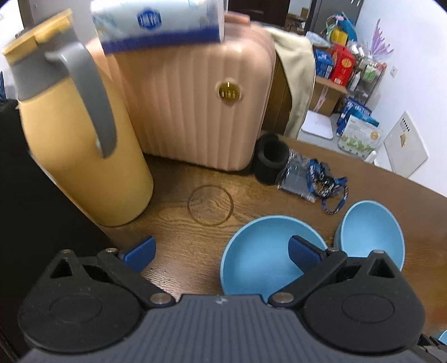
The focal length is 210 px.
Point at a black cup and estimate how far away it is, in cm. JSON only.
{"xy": [269, 159], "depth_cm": 35.8}
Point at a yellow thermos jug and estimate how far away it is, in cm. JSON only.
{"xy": [81, 134], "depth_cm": 16.1}
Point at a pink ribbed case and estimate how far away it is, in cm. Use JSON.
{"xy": [195, 103], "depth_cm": 25.2}
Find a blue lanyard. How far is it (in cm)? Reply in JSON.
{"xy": [315, 178], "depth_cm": 36.8}
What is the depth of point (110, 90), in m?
0.183
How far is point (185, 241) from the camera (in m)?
0.313
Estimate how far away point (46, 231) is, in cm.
15.6
